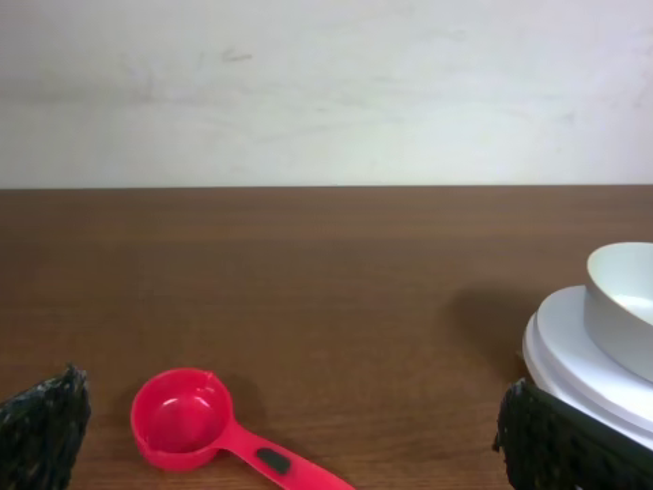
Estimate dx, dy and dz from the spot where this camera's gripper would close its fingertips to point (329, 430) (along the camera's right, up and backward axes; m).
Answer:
(0.008, -0.086, -0.190)

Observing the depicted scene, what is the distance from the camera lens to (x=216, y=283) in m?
0.417

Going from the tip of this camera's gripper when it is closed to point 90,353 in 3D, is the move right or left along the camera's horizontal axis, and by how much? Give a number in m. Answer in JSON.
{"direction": "left", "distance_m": 0.177}

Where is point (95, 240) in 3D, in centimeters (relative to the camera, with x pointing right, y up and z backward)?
(-25.7, 0.5, -47.7)

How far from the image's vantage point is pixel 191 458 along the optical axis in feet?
0.789

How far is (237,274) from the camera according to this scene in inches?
17.10

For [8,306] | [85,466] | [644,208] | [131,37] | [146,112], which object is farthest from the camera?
[644,208]

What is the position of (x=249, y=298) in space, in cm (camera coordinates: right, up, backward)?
(-7.1, -4.9, -40.0)

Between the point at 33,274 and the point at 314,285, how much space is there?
0.276 metres

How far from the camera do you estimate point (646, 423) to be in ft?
0.868

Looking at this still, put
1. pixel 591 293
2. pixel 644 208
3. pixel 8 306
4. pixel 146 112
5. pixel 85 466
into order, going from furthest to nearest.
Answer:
pixel 644 208
pixel 146 112
pixel 8 306
pixel 591 293
pixel 85 466

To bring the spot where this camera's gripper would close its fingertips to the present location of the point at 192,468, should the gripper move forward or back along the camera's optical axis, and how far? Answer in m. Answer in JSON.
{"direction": "forward", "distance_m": 0.160}

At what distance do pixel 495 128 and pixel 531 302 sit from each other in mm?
295

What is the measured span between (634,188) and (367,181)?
39.5cm

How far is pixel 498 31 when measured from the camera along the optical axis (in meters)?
0.555

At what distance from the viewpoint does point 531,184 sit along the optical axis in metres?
0.662

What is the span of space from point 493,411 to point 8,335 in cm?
37.5

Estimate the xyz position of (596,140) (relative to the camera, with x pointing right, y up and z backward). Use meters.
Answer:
(0.378, 0.146, -0.637)

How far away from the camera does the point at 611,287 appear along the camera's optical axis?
0.340m

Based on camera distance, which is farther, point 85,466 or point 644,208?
point 644,208

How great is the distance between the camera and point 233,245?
1.580 ft

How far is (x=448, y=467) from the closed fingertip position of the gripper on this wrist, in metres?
0.215

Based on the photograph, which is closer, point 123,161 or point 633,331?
point 633,331

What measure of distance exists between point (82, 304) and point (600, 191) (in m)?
0.683

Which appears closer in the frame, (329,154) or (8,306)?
(8,306)

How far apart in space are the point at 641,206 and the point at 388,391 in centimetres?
51.0

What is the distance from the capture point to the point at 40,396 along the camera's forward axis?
0.250ft
